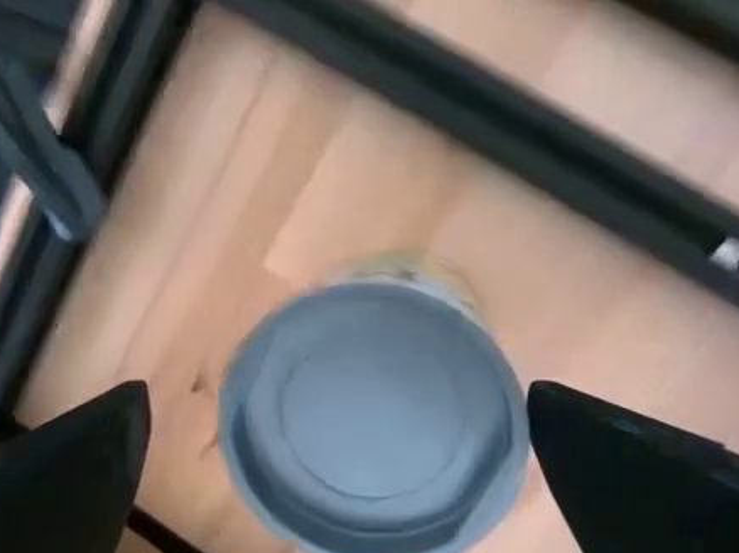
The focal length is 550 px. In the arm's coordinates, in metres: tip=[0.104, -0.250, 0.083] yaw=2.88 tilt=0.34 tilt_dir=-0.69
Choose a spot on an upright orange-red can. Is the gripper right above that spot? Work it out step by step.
Upright orange-red can: at (366, 424)
Spot straight below the gripper: (363, 379)
Error right in the picture ≈ 0.001 m
Error up in the picture ≈ -0.010 m
Picture right, in the arm's axes = (cos(yaw), sin(yaw)) = (cos(2.88), sin(2.88)) = (-0.966, 0.259)
Picture up, in the arm's axes = (-sin(yaw), cos(yaw)) = (-0.259, -0.966)
Move = error right × picture right + error up × picture up = 0.001 × (-0.966, 0.259) + (-0.010) × (-0.259, -0.966) = (0.002, 0.010) m
Goal = tip + move = (0.104, -0.250) + (0.002, 0.010) = (0.106, -0.240) m
Length of the move = √(0.002² + 0.010²) = 0.010 m
Lined up (within 0.02 m)? 0.010 < 0.02, so yes
